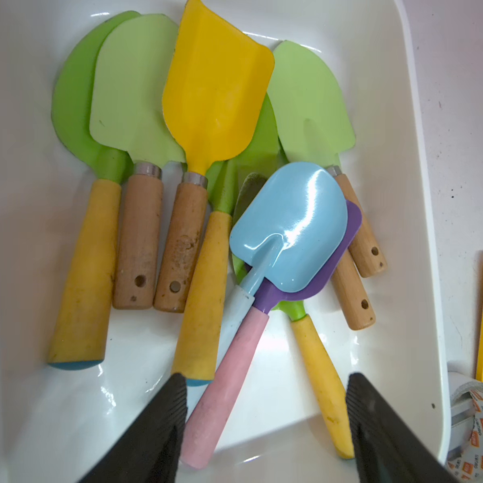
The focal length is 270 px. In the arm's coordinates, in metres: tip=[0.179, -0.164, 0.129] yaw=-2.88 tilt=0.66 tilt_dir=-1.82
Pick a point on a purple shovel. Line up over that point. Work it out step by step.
Purple shovel: at (235, 372)
Spot straight below the gripper: (223, 338)
Error right in the picture ≈ 0.013 m
Error up in the picture ≈ -0.026 m
Picture right, in the arm's axes = (cos(yaw), sin(yaw)) = (cos(-2.88), sin(-2.88)) = (-0.966, -0.259)
Picture up, in the arm's axes = (-sin(yaw), cos(yaw)) = (0.259, -0.966)
Move = error right × picture right + error up × picture up = 0.013 × (-0.966, -0.259) + (-0.026) × (0.259, -0.966) = (-0.019, 0.022) m
New position = tip + move = (0.179, -0.164) + (-0.019, 0.022) = (0.160, -0.142) m
Distance to move = √((-0.019)² + 0.022²) = 0.029 m
Lined up before the move (within 0.02 m)? 0.029 ≥ 0.02, so no
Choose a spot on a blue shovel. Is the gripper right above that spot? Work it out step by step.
Blue shovel: at (289, 226)
Spot straight below the gripper: (223, 338)
Error right in the picture ≈ 0.047 m
Error up in the picture ≈ 0.066 m
Picture right, in the arm's axes = (cos(yaw), sin(yaw)) = (cos(-2.88), sin(-2.88)) = (-0.966, -0.259)
Picture up, in the arm's axes = (-sin(yaw), cos(yaw)) = (0.259, -0.966)
Move = error right × picture right + error up × picture up = 0.047 × (-0.966, -0.259) + 0.066 × (0.259, -0.966) = (-0.028, -0.076) m
New position = tip + move = (0.179, -0.164) + (-0.028, -0.076) = (0.151, -0.240) m
Distance to move = √((-0.028)² + (-0.076)²) = 0.081 m
Lined up (within 0.02 m)? 0.081 ≥ 0.02, so no
